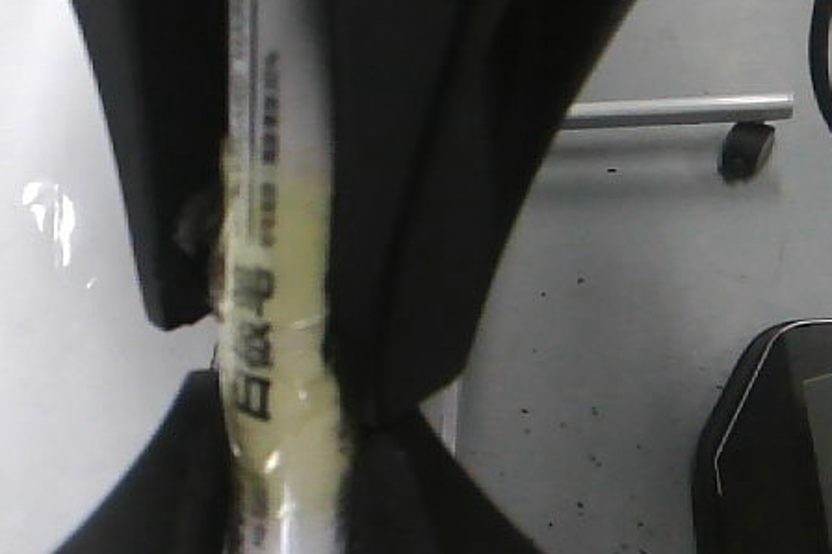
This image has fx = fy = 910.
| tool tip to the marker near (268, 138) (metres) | 0.049 |
